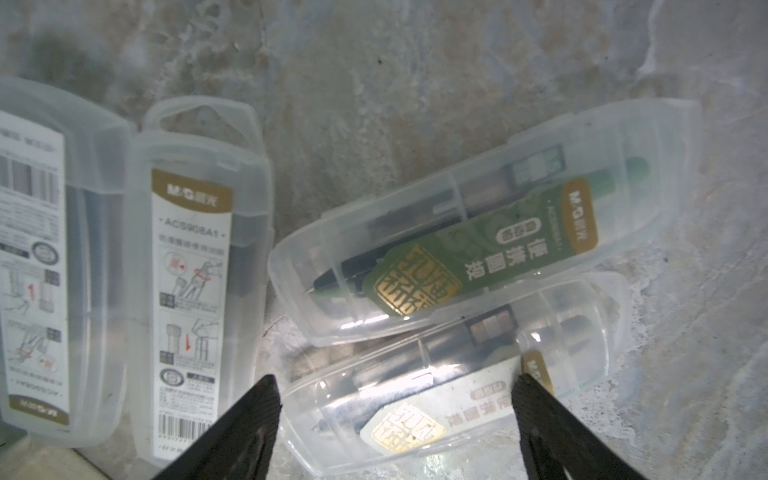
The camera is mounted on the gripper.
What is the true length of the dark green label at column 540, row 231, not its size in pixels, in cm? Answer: 7.4
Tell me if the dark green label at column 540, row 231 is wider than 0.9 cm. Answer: yes
